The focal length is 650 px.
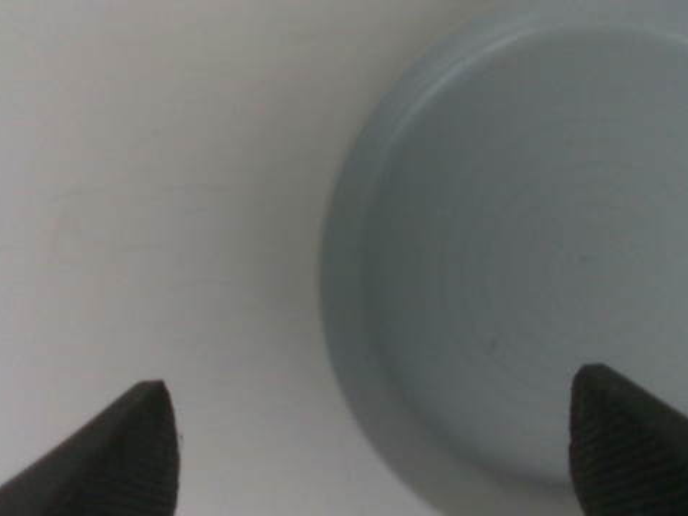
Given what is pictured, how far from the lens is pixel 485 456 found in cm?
21.2

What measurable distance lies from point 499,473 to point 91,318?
5.68 inches

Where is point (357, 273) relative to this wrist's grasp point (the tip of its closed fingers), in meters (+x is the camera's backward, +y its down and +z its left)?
(-0.094, -0.026, 0.002)

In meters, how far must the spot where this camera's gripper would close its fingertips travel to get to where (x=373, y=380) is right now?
0.095

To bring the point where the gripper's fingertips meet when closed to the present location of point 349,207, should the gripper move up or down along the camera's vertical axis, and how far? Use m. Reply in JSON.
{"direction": "up", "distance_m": 0.048}

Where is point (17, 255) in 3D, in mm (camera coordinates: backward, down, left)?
(-218, -1, 108)

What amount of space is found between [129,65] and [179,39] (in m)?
0.019

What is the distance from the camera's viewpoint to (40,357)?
0.220 meters

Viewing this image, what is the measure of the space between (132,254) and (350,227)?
0.073 meters

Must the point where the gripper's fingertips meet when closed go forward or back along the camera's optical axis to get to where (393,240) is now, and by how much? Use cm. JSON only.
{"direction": "forward", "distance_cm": 9.5}

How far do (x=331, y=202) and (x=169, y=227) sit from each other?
5.5 cm

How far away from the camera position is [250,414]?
220mm

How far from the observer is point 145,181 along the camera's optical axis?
0.218m

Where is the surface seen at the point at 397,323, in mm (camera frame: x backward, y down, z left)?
(-218, 22, -18)

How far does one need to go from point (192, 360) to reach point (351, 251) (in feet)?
0.213

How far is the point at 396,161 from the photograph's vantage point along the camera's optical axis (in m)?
0.216

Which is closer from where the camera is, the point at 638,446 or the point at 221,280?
the point at 638,446

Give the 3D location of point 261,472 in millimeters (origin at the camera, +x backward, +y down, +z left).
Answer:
(-221, 73, 28)

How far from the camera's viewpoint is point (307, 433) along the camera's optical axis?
22.1cm

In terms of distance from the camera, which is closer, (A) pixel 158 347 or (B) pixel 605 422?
(B) pixel 605 422

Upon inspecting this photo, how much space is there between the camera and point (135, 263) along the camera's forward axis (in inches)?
8.60

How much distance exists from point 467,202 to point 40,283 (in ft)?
0.473

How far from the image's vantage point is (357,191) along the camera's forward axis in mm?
216

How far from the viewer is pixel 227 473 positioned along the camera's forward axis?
8.72 inches
